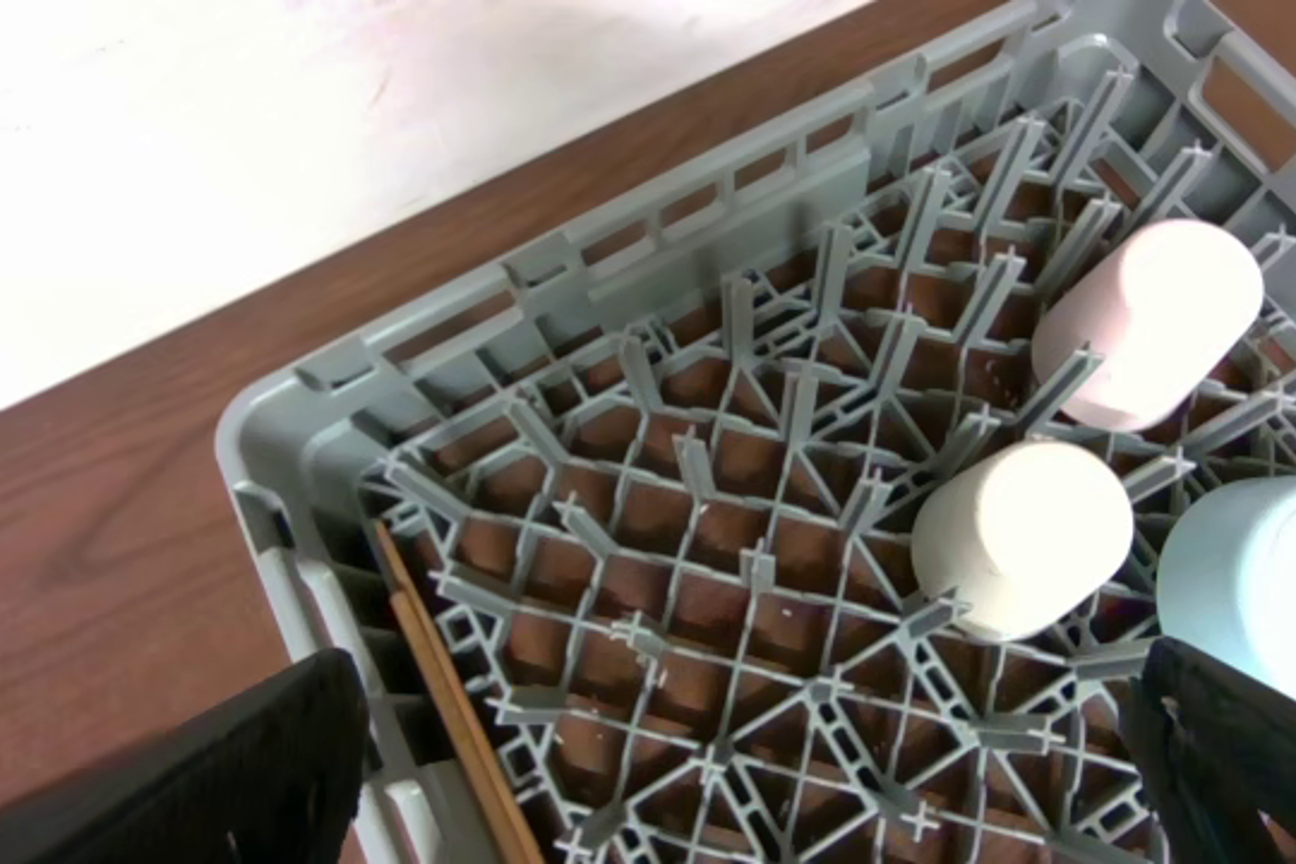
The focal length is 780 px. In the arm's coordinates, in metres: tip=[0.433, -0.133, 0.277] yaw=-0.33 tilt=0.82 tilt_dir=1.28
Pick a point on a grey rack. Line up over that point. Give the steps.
Grey rack: at (649, 428)
Spot straight below the gripper: (760, 741)
Gap right in the image ≈ -0.056 m
Gap up in the image ≈ 0.148 m
Image right, in the arm's axes = (cos(yaw), sin(yaw)) = (cos(-0.33), sin(-0.33)) = (0.946, -0.324)
Image up, in the arm's axes = (-sin(yaw), cos(yaw)) = (0.324, 0.946)
Move = gap right × image right + gap up × image up = -0.056 × (0.946, -0.324) + 0.148 × (0.324, 0.946) = (-0.005, 0.158) m
Target = tip + move = (0.433, -0.133) + (-0.005, 0.158) = (0.428, 0.025) m
Distance to move = √((-0.005)² + 0.158²) = 0.158 m
Lined up already (within 0.02 m)? 0.158 ≥ 0.02, so no
